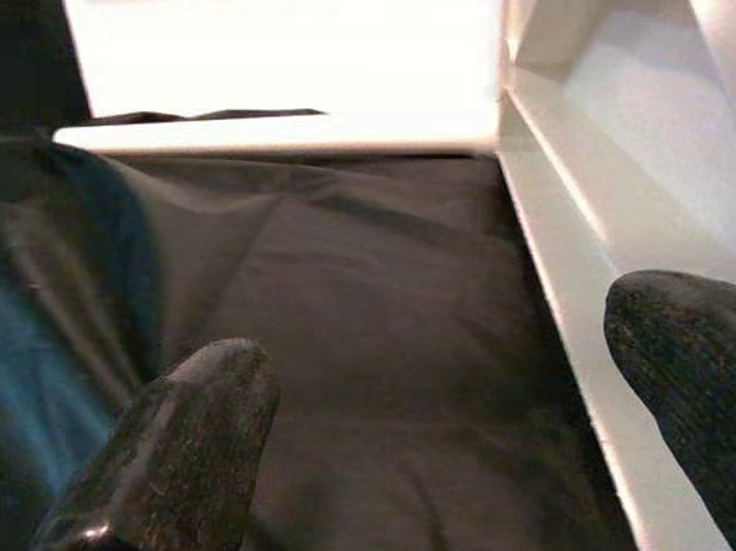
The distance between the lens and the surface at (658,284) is 0.086m.
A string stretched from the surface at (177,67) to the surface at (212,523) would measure 0.595m.
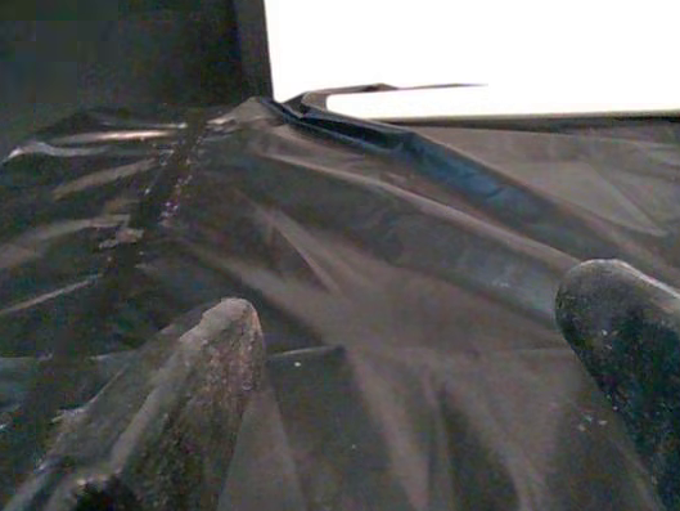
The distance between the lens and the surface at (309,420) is 0.210m.
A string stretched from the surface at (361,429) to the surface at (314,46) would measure 0.462m.
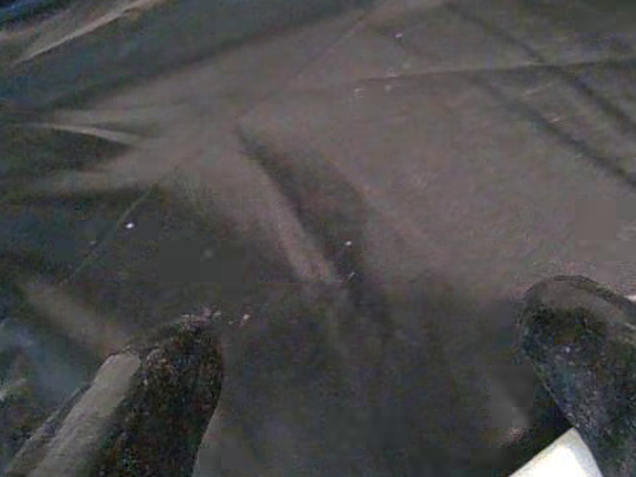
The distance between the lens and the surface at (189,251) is 0.204m.
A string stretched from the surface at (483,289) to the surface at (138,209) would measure 0.153m.
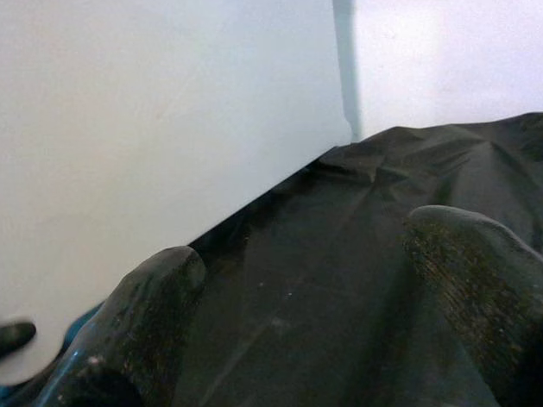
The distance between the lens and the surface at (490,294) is 0.067m.
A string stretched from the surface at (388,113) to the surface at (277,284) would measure 0.384m.
